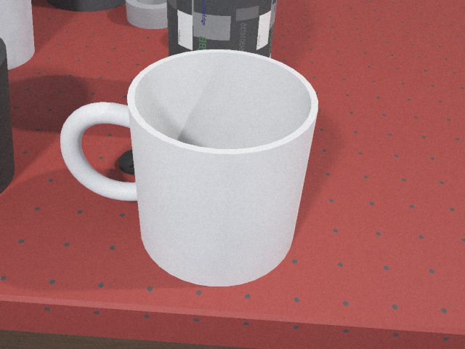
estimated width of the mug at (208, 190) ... 12 cm.
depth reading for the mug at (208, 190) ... 21 cm.
